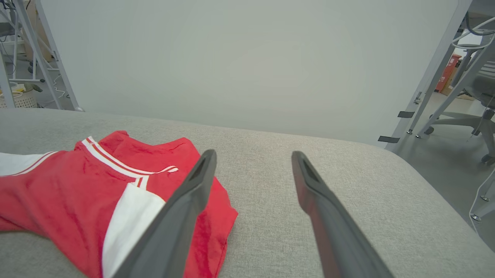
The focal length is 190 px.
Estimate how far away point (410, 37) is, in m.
0.47
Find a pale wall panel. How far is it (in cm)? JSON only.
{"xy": [248, 65], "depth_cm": 57.2}
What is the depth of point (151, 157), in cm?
29.0
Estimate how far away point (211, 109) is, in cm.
66.8
